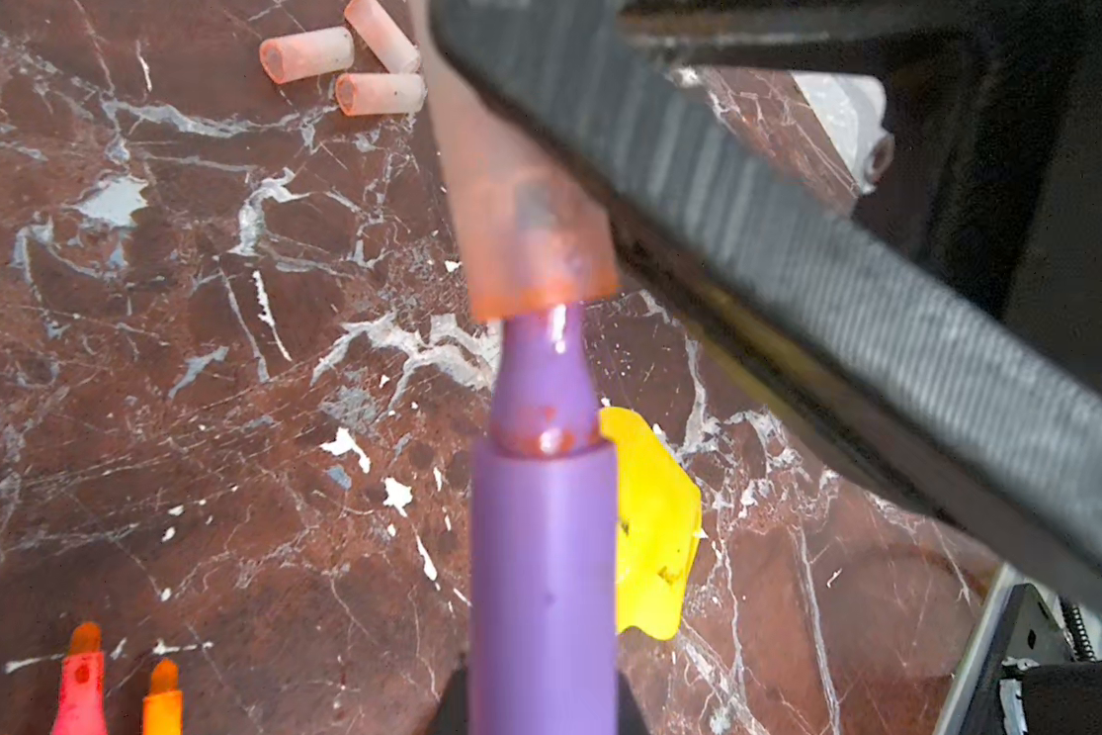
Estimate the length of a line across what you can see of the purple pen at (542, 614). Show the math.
True size ~ 1.4 cm
Endpoints: (470, 614), (615, 614)
Size in the image = 615 - 470 = 145 px
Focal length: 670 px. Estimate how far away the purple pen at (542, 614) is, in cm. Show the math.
Depth = focal length * true size / size in the image = 670 * 1.4 / 145 = 6.5 cm
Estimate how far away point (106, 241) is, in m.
0.203
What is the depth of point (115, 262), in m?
0.202
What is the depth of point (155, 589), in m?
0.175
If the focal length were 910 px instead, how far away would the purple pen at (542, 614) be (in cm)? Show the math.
Depth = focal length * true size / size in the image = 910 * 1.4 / 145 = 8.8 cm
